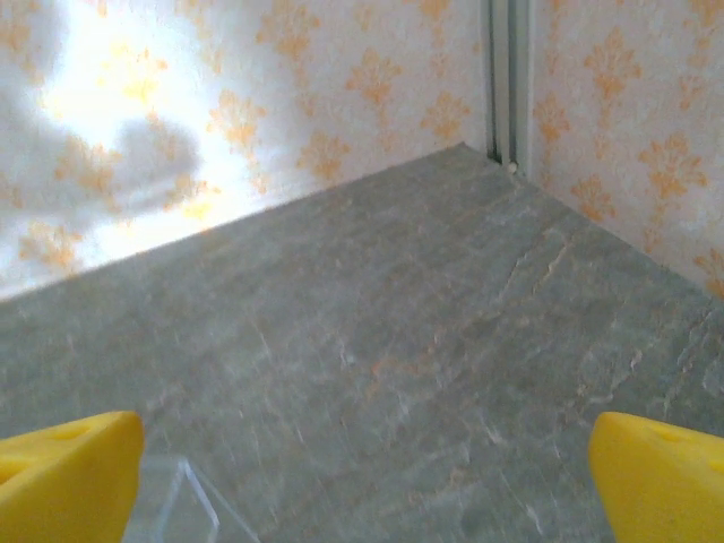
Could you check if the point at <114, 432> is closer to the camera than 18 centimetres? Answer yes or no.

Yes

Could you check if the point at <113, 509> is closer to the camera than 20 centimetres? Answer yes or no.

Yes

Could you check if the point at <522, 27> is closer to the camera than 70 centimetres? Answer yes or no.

Yes

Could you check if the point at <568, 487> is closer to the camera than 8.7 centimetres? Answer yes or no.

No

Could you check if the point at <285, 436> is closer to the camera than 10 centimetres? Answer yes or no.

No

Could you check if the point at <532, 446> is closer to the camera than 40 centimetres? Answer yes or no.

Yes

